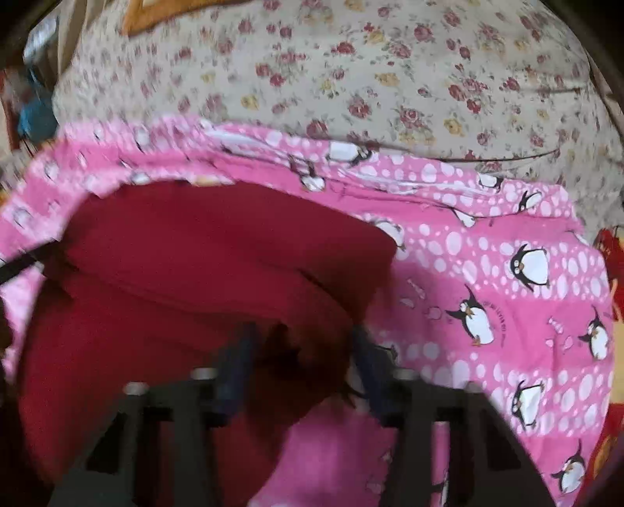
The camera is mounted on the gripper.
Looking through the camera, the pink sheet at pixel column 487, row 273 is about 18.8 centimetres away.
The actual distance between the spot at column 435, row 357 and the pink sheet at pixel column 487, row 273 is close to 11.4 centimetres.
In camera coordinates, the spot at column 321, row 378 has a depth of 13.5 centimetres.
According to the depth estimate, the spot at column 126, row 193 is 26.9 centimetres from the camera.
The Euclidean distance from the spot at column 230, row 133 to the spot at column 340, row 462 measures 33.6 centimetres.
